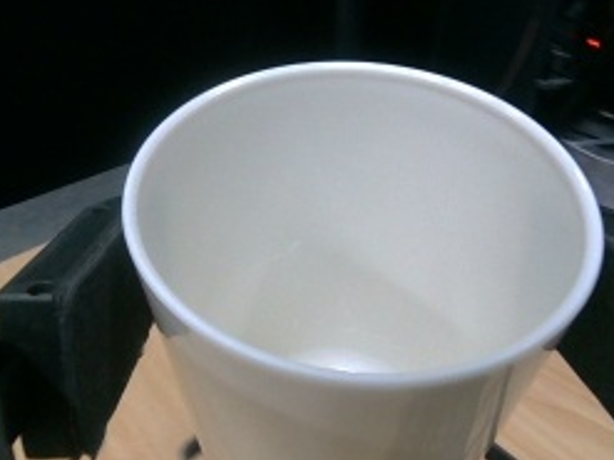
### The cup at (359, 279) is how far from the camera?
It's about 14 centimeters away.

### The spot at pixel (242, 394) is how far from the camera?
It's about 6 centimeters away.

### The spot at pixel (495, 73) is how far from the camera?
It's about 139 centimeters away.

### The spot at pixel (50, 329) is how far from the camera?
It's about 6 centimeters away.

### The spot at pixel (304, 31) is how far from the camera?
It's about 123 centimeters away.

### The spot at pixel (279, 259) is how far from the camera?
It's about 13 centimeters away.

